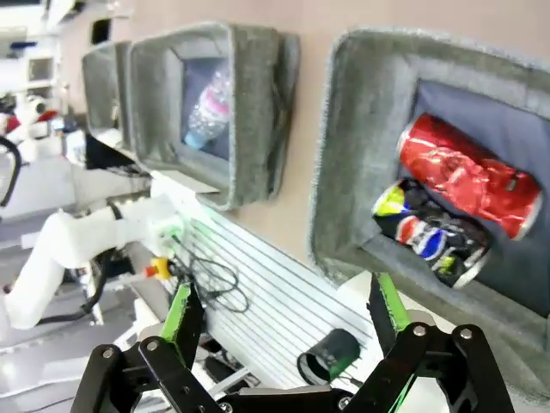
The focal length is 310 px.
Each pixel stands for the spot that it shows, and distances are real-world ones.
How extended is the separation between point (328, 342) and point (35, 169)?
15.761 feet

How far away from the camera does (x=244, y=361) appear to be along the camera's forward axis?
85.5 cm

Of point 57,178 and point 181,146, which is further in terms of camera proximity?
point 57,178

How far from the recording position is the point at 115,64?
48.8 cm

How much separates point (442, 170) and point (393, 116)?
0.248 feet

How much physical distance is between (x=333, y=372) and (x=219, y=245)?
1.377 ft

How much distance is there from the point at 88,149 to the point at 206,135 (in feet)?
4.769

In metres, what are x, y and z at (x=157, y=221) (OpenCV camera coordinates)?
(-0.328, 0.027, 0.843)

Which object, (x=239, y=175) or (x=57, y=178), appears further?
(x=57, y=178)

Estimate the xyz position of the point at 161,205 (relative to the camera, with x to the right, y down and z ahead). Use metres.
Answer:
(-0.324, -0.019, 0.860)

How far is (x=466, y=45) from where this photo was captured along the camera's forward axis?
0.144 metres

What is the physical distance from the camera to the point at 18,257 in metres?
3.228

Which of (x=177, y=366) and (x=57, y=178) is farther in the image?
(x=57, y=178)

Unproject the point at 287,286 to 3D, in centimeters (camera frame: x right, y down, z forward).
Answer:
(2.8, 15.9, 65.3)

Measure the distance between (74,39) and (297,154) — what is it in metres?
2.057

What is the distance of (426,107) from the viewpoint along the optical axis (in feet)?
0.841

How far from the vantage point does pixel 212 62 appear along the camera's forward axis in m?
0.455

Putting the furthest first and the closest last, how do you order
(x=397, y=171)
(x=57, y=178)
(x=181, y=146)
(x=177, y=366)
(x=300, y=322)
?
(x=57, y=178) > (x=300, y=322) > (x=181, y=146) > (x=397, y=171) > (x=177, y=366)

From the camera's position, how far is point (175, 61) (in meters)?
0.493

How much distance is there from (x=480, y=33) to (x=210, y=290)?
840 mm

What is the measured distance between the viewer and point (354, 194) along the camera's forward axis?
31.4cm

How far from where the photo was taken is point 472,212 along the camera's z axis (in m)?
0.223

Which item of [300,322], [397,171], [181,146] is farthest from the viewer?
[300,322]
